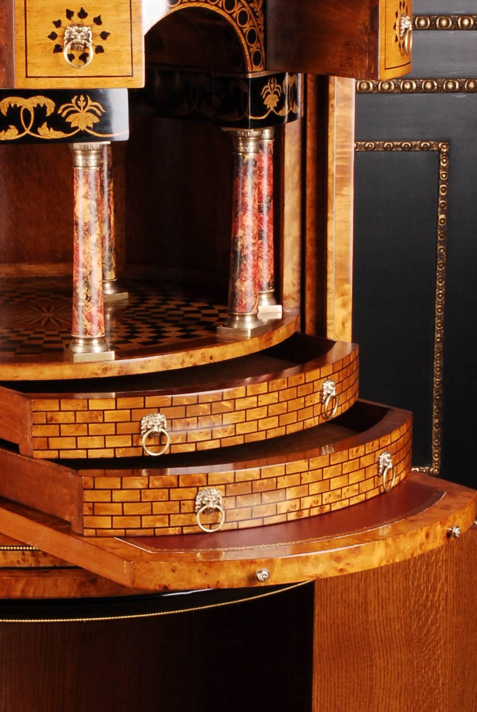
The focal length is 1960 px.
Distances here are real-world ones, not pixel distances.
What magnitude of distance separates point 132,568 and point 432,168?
9.02ft

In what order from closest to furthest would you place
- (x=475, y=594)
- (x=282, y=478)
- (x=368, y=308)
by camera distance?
(x=282, y=478), (x=475, y=594), (x=368, y=308)

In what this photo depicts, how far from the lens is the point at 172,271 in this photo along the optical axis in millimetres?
3591

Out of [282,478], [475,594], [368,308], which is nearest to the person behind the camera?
[282,478]

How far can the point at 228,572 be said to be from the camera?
97.8 inches

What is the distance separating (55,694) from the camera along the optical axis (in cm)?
373

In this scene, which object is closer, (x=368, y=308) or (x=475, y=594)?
(x=475, y=594)

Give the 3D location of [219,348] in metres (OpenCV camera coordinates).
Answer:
(-0.03, -0.01, 3.02)

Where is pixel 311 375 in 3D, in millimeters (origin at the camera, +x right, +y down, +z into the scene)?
(109, 29, 2942)

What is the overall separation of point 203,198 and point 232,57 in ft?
1.52

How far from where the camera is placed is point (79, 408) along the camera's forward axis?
2682mm

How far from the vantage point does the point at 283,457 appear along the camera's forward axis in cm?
269

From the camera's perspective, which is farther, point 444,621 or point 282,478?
point 444,621

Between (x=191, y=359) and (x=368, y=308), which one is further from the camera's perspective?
(x=368, y=308)

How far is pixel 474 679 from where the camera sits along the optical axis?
332 centimetres

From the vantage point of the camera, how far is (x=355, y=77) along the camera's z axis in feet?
9.94

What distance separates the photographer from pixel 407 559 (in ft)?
10.2

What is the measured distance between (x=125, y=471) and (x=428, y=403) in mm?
2634

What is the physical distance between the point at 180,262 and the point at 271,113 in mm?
508

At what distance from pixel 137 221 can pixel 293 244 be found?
410 mm

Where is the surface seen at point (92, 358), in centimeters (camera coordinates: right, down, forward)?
(-21, 0, 287)

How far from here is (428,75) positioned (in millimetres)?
4957

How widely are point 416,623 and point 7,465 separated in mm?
901
